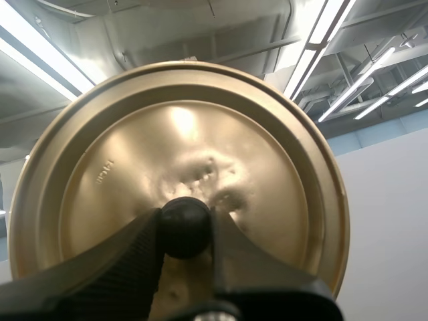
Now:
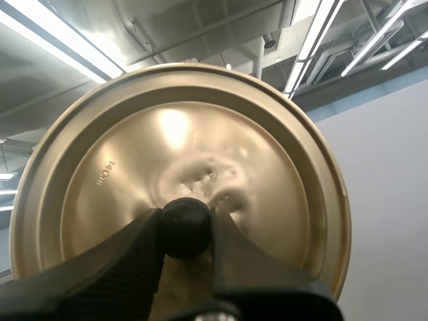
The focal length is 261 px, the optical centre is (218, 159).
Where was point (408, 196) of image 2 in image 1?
[382, 249]
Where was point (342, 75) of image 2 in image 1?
[319, 120]
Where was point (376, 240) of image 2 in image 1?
[351, 294]
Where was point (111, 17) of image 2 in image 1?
[102, 46]
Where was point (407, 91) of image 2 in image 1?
[380, 146]
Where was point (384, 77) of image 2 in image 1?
[356, 126]
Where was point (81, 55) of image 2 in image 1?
[66, 79]
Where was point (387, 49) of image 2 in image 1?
[359, 101]
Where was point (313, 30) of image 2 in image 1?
[294, 78]
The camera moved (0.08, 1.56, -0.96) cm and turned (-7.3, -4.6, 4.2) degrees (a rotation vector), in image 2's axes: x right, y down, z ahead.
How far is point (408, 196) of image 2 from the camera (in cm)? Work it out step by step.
Match in image 1: (382, 249)
Lens distortion: small
With the camera's turn undone = (382, 249) rotated by (7.3, 4.6, -4.2) degrees = (412, 204)
Disparity in y = 204 − 196 = 8 px, too small to triangulate
Depth by eye ≈ 52.5 cm
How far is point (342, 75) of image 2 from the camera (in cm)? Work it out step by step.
Match in image 1: (319, 120)
Lens distortion: small
With the camera's turn undone = (319, 120) rotated by (7.3, 4.6, -4.2) degrees = (343, 74)
Disparity in x = 343 − 342 = 1 px, too small to triangulate
Depth by eye ≈ 482.7 cm
